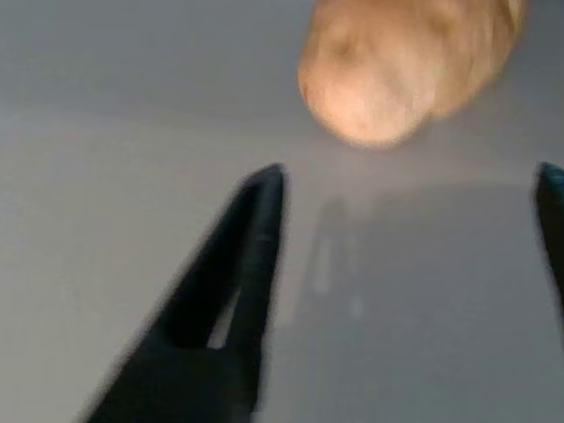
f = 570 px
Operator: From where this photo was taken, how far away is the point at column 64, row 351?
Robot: About 0.191 m.
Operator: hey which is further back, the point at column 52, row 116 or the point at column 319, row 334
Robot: The point at column 52, row 116.
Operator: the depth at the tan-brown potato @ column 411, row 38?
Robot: About 0.175 m.
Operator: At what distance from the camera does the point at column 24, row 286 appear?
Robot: About 0.208 m.
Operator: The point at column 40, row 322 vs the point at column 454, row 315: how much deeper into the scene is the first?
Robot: About 0.033 m.
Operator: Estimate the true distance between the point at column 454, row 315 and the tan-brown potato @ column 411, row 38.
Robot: About 0.088 m.
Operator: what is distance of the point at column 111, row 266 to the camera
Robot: About 0.205 m.
